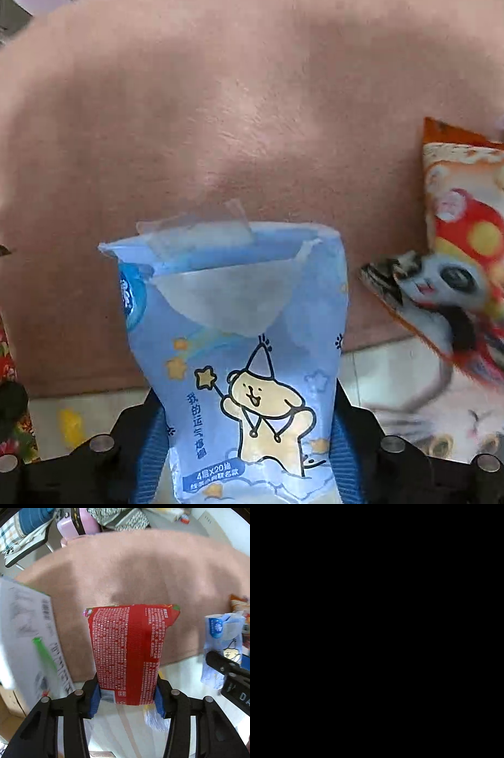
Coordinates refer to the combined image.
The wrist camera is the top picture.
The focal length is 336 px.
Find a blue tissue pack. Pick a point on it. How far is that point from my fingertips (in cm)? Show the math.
Where the fingertips would meet: at (248, 382), depth ≈ 12.9 cm
Blue tissue pack: at (243, 358), depth ≈ 8.8 cm
Forward = object depth - fingertip depth = 8.8 - 12.9 = -4.1 cm
Right of the fingertips ≈ -0.2 cm
Down from the fingertips ≈ -1.8 cm
Total distance = sqrt(forward^2 + right^2 + down^2) = sqrt((-4.1)^2 + (-0.2)^2 + (-1.8)^2) = 4.5 cm
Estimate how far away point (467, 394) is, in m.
0.148
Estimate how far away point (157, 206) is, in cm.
13.7
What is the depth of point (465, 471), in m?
0.061
